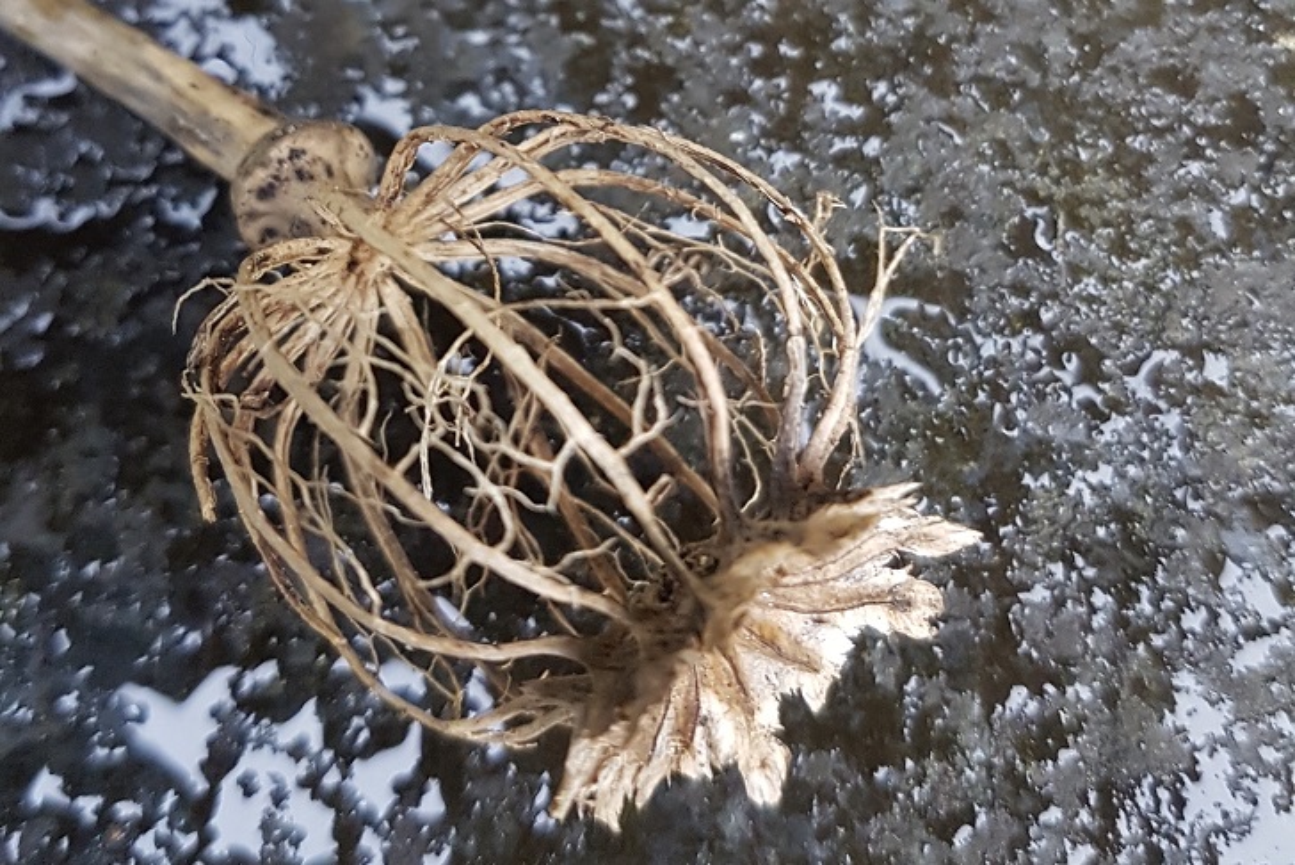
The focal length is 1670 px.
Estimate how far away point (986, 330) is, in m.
0.109
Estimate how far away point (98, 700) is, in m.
0.099
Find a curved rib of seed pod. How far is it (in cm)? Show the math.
Position in the image: (646, 276)
Edge pixels: (454, 127), (735, 525)
Span in the image = sqrt((735 - 454)**2 + (525 - 127)**2) = 487 px
Actual span ~ 2.3 cm
Distance = focal length * actual span / span in the image = 1670 * 2.3 / 487 = 7.9 cm
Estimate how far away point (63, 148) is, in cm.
10.4
